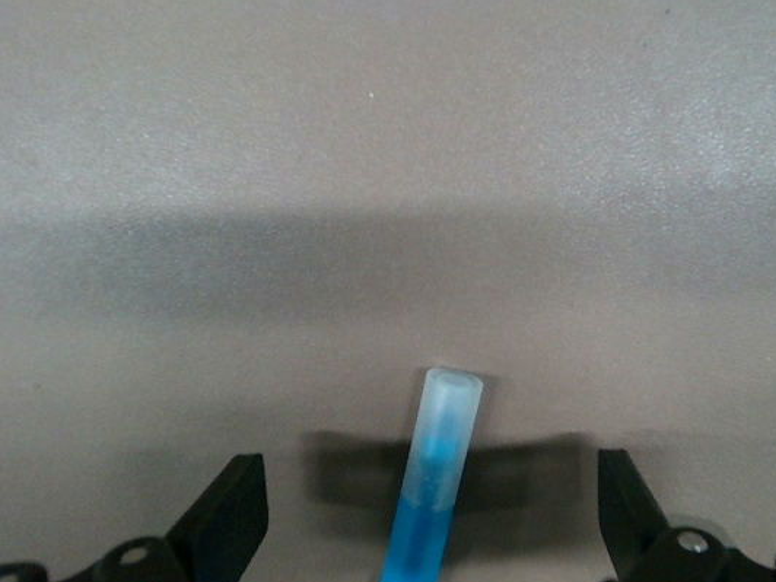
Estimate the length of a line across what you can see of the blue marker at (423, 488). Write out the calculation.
Actual size ≈ 1.5 cm
Edge pixels: (401, 483), (457, 496)
Size in the image = √((457 - 401)² + (496 - 483)²) = 57 px
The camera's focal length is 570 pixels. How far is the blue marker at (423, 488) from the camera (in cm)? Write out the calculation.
Depth = focal length × actual size / size in the image = 570 × 1.5 / 57 = 15.0 cm
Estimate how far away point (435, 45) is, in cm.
14.8
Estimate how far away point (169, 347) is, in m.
0.159
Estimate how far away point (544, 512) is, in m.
0.159
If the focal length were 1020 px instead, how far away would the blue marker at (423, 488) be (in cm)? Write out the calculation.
Depth = focal length × actual size / size in the image = 1020 × 1.5 / 57 = 26.8 cm
